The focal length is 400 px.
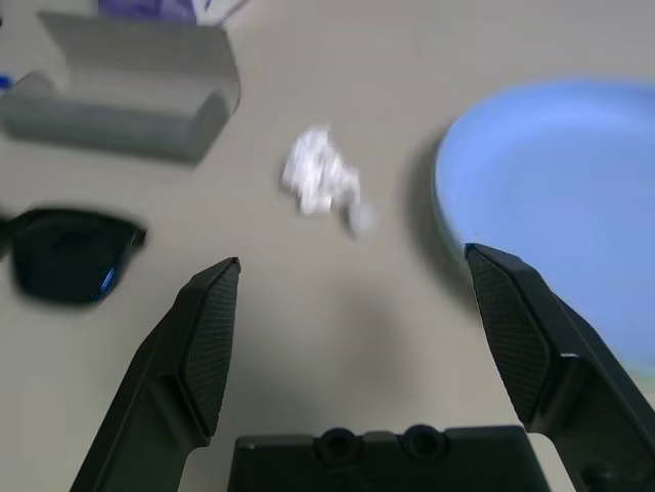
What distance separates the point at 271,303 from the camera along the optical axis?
20.5cm

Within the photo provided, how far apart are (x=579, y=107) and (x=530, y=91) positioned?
3.2 centimetres

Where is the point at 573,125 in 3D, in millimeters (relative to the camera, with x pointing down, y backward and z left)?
(-76, -253, -159)

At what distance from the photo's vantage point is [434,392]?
17.7 cm

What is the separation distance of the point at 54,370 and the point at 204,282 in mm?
132

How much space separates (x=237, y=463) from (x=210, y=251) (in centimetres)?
17.4

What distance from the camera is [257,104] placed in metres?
0.308

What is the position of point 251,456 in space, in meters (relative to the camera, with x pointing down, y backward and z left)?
(0.033, -0.062, 0.011)

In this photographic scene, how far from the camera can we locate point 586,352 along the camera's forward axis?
76mm

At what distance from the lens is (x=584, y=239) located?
213 mm

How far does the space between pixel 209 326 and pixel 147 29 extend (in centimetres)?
27.7

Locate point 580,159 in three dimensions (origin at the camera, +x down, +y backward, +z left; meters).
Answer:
(-0.053, -0.244, -0.158)

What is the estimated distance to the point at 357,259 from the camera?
0.724 ft

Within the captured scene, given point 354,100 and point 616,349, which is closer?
point 616,349

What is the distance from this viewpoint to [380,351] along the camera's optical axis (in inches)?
7.45

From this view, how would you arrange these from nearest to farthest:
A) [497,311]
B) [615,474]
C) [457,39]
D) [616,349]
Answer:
[615,474], [497,311], [616,349], [457,39]

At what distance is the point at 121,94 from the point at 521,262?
32.4 cm

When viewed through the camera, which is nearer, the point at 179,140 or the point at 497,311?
the point at 497,311

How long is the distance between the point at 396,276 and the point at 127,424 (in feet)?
0.533

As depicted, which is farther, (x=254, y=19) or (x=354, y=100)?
(x=254, y=19)

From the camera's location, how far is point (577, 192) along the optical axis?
231mm

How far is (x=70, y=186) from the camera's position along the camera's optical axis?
0.258 m

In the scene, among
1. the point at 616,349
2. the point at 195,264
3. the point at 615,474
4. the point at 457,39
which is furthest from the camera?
the point at 457,39
